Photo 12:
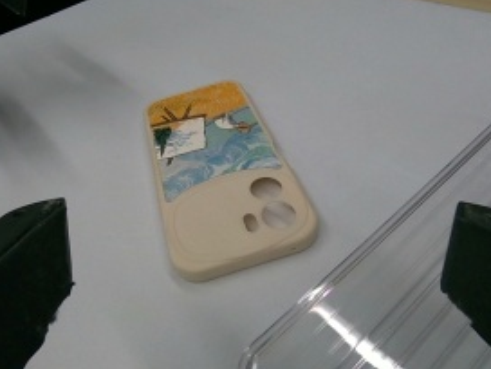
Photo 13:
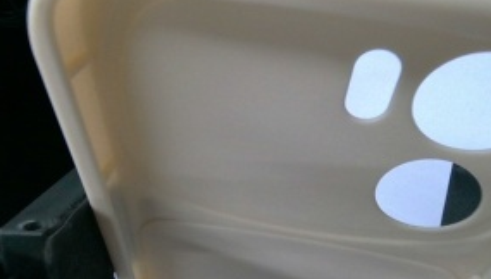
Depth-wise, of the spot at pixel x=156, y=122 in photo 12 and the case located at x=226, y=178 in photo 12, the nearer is the case located at x=226, y=178 in photo 12.
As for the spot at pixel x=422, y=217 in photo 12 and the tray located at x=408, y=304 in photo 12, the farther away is the spot at pixel x=422, y=217 in photo 12.
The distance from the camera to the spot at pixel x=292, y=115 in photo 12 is 29.2 centimeters.
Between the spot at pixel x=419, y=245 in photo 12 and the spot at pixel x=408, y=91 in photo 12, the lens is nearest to the spot at pixel x=419, y=245 in photo 12.
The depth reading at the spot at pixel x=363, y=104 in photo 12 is 29.1 centimeters.
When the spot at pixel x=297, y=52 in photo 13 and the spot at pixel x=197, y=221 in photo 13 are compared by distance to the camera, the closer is the spot at pixel x=297, y=52 in photo 13.
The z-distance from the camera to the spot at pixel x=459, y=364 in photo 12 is 16.3 centimeters.
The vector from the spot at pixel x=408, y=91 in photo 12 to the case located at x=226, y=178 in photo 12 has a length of 15.5 centimeters.
